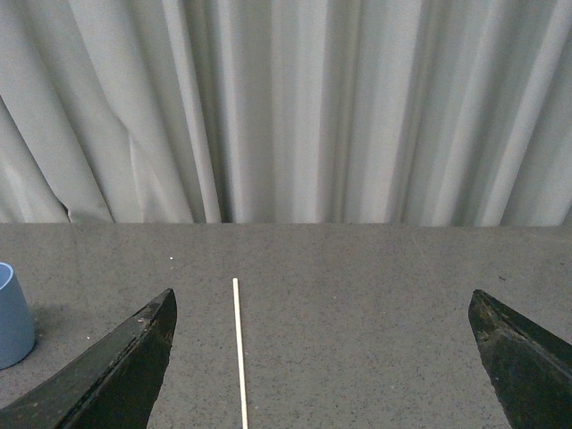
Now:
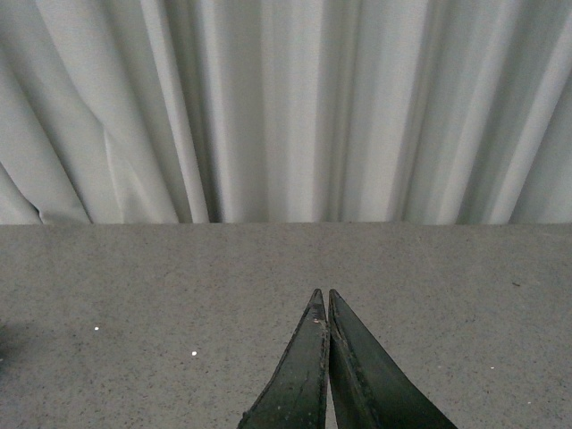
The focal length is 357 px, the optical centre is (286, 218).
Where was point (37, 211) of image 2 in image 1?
[67, 210]
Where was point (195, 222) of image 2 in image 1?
[208, 222]
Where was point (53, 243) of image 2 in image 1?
[80, 239]
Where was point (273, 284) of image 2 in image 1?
[280, 276]
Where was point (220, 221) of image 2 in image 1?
[231, 221]
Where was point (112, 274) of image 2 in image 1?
[134, 266]
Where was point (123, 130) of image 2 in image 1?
[147, 136]
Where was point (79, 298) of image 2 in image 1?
[106, 286]
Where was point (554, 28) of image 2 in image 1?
[533, 47]
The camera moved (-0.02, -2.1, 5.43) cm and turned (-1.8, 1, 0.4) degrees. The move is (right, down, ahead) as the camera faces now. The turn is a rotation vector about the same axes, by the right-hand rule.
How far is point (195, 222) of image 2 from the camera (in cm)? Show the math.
In image 1: (208, 222)
Lens distortion: small
Corrected for the turn = (208, 222) rotated by (1.8, -1, -0.4) degrees = (201, 211)
Disparity in y = 211 - 222 = -11 px
Pixels from centre = 211 - 218 = -7 px
Depth = (focal length * move down - pixels from centre * move ahead) / disparity = (357 * (-2.1) - (-7) * 5.43) / (-11) = (-749.7 - (-38.01)) / (-11) = -711.69 / (-11) = 64.7 cm
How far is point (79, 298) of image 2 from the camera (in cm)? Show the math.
In image 1: (106, 286)
Lens distortion: small
Corrected for the turn = (106, 286) rotated by (1.8, -1, -0.4) degrees = (100, 276)
Disparity in y = 276 - 298 = -22 px
Pixels from centre = 276 - 218 = 58 px
Depth = (focal length * move down - pixels from centre * move ahead) / disparity = (357 * (-2.1) - 58 * 5.43) / (-22) = (-749.7 - 314.94) / (-22) = -1064.64 / (-22) = 48.4 cm
